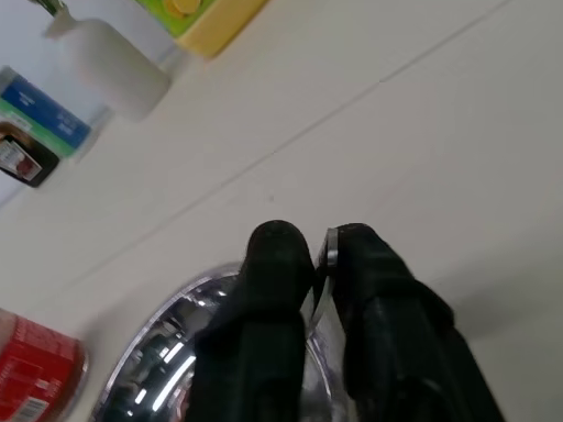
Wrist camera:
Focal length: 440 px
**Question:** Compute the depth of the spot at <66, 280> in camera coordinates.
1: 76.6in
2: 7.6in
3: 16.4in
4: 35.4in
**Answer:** 3

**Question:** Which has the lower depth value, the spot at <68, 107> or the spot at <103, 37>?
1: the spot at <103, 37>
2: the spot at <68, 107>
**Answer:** 1

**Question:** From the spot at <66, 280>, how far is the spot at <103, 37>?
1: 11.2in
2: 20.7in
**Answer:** 1

